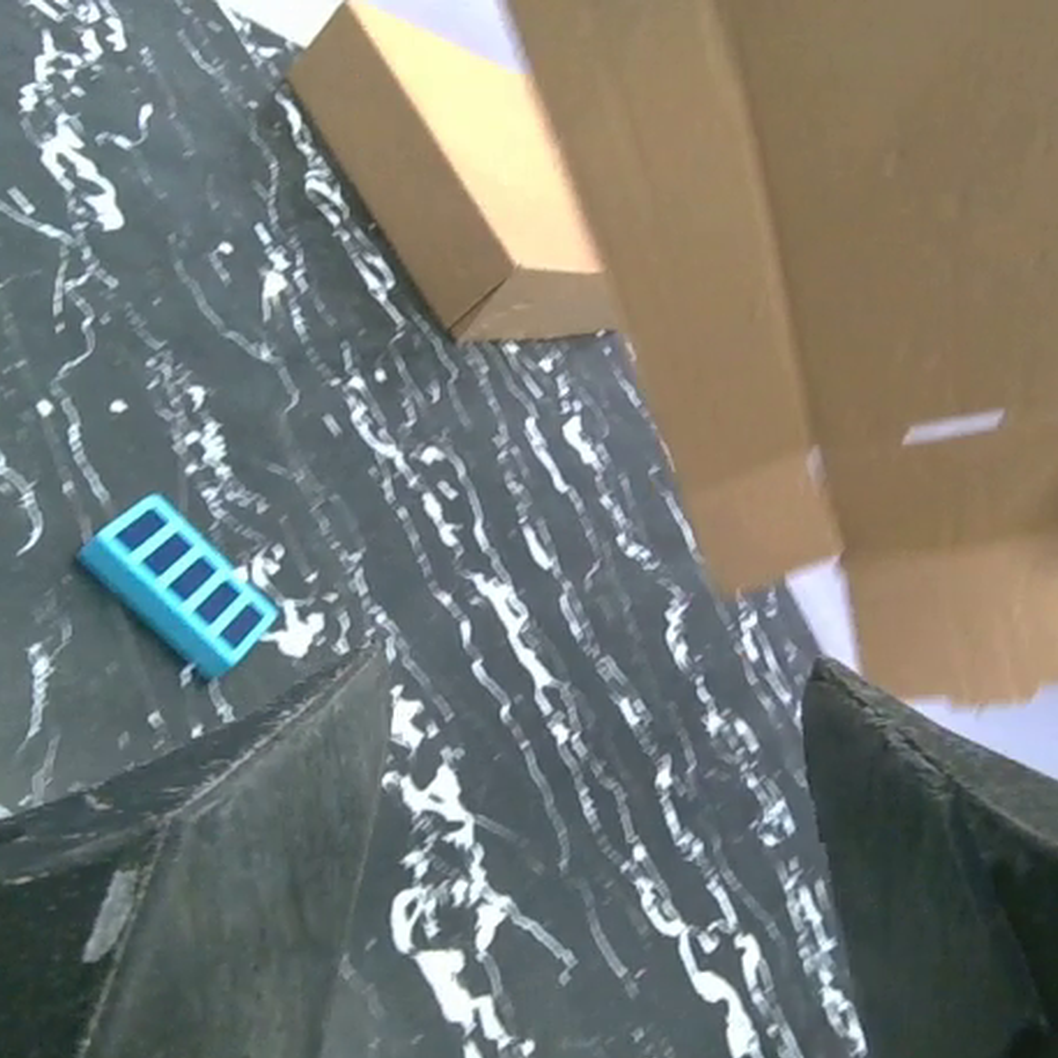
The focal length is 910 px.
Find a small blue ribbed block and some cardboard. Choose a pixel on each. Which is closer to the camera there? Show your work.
Small blue ribbed block: pixel (163, 568), depth ≈ 28.7 cm
Cardboard: pixel (436, 128), depth ≈ 51.0 cm
Compare the depths: 28.7 < 51.0
Closer to the camera: small blue ribbed block
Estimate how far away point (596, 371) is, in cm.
68.5
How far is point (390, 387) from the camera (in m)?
0.460
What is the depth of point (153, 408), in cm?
33.4
